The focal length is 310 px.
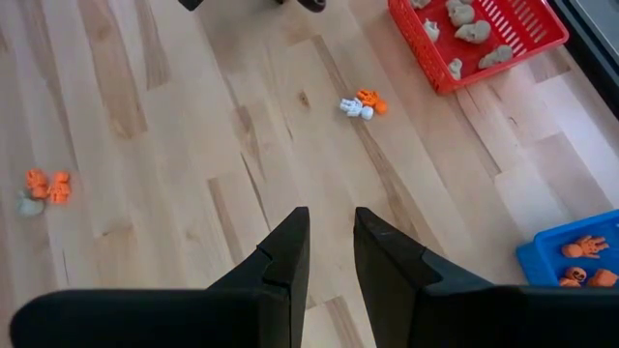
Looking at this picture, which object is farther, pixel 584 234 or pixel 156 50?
pixel 156 50

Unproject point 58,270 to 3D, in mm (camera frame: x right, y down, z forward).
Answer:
(-255, 100, 320)

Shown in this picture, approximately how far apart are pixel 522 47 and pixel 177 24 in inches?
15.00

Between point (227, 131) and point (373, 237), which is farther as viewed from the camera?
point (227, 131)

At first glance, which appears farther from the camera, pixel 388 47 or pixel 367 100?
pixel 388 47

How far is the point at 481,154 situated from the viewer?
31.2cm

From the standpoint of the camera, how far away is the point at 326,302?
0.293 m

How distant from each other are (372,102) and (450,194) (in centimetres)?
11.8

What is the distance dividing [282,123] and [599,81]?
1.046ft

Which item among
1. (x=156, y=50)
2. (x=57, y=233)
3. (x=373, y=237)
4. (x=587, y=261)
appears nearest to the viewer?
(x=373, y=237)

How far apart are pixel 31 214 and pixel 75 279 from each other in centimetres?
8.5

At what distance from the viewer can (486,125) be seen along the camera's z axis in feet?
1.045

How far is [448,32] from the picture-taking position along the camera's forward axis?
0.339m

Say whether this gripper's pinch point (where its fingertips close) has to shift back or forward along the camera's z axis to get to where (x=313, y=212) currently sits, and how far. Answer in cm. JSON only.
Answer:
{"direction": "forward", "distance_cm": 20.4}

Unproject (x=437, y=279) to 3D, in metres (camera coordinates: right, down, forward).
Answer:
(0.026, 0.021, 0.062)

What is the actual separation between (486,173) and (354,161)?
12.8 cm

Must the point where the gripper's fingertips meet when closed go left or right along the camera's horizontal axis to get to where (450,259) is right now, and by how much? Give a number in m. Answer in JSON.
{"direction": "right", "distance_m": 0.121}

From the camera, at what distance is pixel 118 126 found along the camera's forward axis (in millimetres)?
353

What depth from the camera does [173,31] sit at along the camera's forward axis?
0.377 metres

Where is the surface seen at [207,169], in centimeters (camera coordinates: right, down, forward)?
(-10.6, -0.3, 33.2)

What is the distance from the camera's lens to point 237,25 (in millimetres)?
371

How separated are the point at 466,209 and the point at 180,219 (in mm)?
283

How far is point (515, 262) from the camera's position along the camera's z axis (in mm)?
287

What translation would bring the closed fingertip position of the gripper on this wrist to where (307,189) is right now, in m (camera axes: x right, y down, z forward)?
(-0.012, -0.001, 0.209)

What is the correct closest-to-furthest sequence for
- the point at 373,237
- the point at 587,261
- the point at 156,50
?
the point at 373,237 → the point at 587,261 → the point at 156,50

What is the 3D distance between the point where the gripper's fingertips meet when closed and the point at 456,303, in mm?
62

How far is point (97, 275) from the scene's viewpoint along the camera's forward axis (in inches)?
12.45
